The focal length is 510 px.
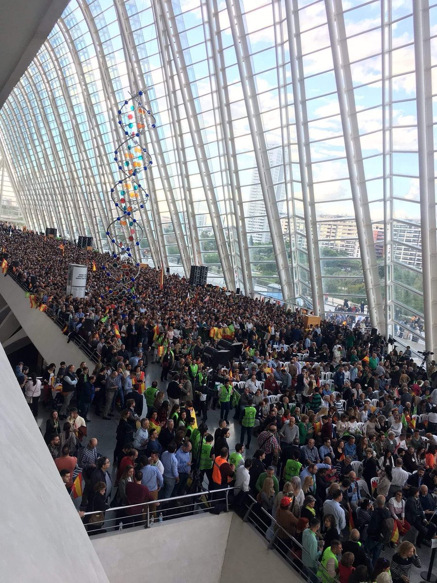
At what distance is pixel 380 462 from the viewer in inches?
355

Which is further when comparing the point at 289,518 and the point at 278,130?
the point at 278,130

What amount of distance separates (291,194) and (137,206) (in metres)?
15.2

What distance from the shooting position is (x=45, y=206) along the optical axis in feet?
222

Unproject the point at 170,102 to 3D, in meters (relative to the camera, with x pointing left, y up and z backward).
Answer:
(2.65, 10.46, -28.47)

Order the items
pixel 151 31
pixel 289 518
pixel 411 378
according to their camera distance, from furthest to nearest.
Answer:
pixel 151 31, pixel 411 378, pixel 289 518

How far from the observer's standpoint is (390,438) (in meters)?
9.56

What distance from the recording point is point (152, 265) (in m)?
42.2

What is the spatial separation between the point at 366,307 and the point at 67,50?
31795 mm

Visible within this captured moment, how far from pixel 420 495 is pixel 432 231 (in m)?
11.9

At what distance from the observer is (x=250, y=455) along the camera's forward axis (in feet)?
33.0

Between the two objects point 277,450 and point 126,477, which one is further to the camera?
point 277,450

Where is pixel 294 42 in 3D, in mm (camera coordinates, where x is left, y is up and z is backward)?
(-2798, 9202, -19016)

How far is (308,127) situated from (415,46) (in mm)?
6422

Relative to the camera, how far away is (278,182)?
956 inches

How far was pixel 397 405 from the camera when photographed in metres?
12.1

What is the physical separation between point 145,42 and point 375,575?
29238 millimetres

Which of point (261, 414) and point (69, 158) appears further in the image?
point (69, 158)

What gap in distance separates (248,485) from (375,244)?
598 inches

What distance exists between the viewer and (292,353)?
1634 cm

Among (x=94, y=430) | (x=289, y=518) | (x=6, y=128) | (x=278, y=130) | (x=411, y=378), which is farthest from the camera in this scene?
(x=6, y=128)

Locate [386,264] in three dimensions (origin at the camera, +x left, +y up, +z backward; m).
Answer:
(-6.76, 1.09, -20.69)

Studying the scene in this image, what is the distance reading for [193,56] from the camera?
25.9 m
